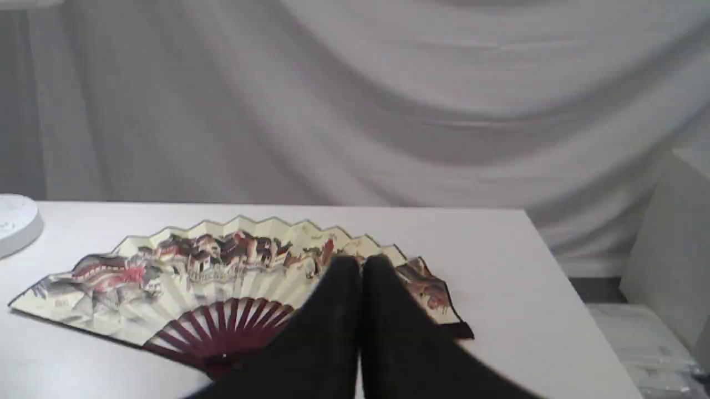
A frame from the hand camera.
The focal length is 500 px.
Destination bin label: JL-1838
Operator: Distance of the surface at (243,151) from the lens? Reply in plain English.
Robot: Seen from the camera, the surface at (243,151) lies at a depth of 5.3 feet.
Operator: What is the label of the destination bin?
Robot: The destination bin's label is JL-1838.
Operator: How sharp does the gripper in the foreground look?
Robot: Dark and out of focus
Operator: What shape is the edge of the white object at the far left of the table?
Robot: Its visible edge is rounded, like part of a disc.
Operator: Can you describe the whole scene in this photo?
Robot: An open, decorated folding fan with dark red ribs lies on a white table. Behind the table hangs a pale grey curtain, and a dark, blurry gripper reaches in from the bottom of the view. Part of a white object shows at the left edge, and pale box-like items sit at the right.
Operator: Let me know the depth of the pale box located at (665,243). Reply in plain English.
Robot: From the lens, the pale box located at (665,243) is about 5.0 feet away.
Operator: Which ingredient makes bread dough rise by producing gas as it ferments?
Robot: Yeast
